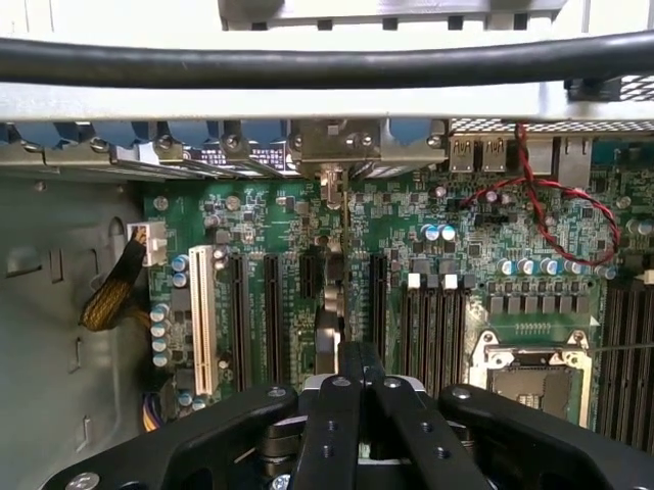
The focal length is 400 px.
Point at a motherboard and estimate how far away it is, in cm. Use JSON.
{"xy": [462, 296], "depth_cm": 22.8}
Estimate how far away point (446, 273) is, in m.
0.231
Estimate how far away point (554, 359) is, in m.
0.243
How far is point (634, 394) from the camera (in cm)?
24.8
